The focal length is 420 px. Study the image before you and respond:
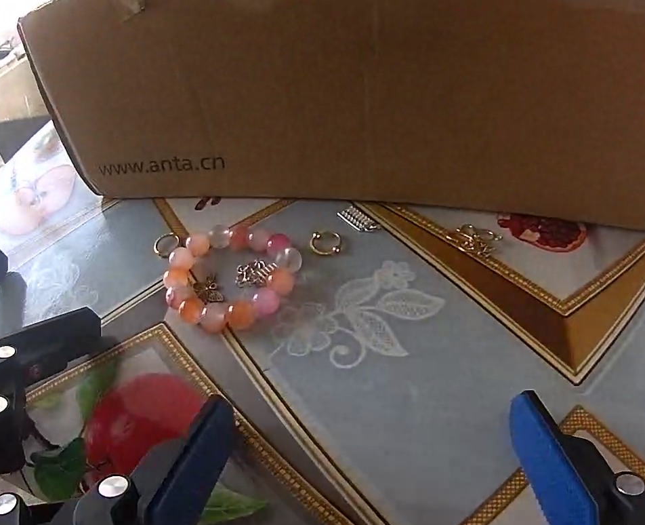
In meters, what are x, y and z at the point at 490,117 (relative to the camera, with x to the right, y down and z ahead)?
(0.056, -0.051, 0.129)

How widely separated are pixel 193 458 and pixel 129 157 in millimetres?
141

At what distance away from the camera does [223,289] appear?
5.90 inches

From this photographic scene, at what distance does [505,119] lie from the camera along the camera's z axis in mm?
128

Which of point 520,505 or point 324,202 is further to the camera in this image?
point 324,202

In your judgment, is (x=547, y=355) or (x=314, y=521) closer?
(x=314, y=521)

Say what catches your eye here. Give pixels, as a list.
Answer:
- bracelet (230, 279)

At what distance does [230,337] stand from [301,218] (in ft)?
0.20

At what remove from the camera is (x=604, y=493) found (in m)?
0.06

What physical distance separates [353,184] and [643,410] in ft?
0.45

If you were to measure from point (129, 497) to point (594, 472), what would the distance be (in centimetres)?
9.6

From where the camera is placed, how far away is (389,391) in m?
0.12

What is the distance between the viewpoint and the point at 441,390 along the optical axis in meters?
0.12

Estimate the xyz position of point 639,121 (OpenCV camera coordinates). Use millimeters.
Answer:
(111, -54, 112)

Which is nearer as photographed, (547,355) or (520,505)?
(520,505)

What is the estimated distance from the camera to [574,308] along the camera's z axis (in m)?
0.13

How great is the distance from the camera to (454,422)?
4.22 inches

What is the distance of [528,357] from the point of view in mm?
119
